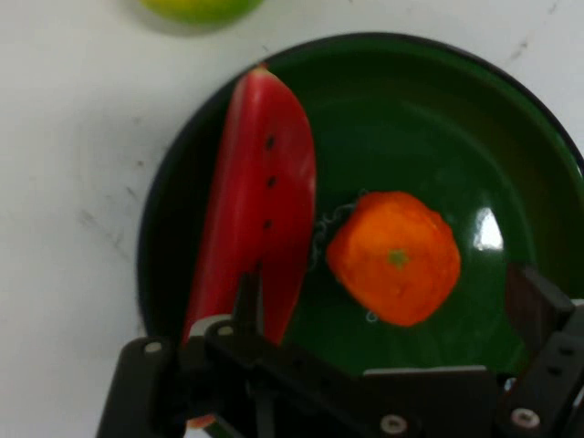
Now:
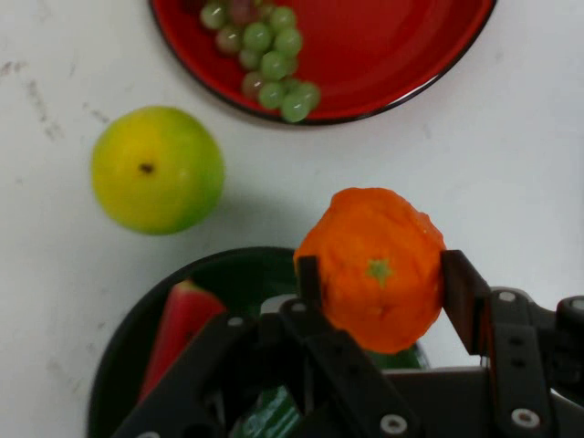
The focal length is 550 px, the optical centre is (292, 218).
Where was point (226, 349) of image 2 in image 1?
on the gripper
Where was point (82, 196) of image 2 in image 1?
out of view
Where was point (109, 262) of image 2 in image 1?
[140, 81]
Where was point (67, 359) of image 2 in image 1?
[102, 209]
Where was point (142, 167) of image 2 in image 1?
out of view
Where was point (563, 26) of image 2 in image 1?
out of view
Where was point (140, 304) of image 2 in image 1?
[190, 125]
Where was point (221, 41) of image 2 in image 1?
out of view
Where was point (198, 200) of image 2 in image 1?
out of view
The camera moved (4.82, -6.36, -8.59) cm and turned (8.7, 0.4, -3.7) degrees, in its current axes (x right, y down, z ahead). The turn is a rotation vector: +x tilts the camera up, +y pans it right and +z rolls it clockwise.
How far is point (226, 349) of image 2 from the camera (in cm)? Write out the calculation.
Same point in image 1: it moves with the camera, so can't triangulate
Depth ≈ 12.8 cm
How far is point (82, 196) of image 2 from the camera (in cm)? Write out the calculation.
Same point in image 1: out of view, so can't triangulate
Depth ≈ 39.5 cm
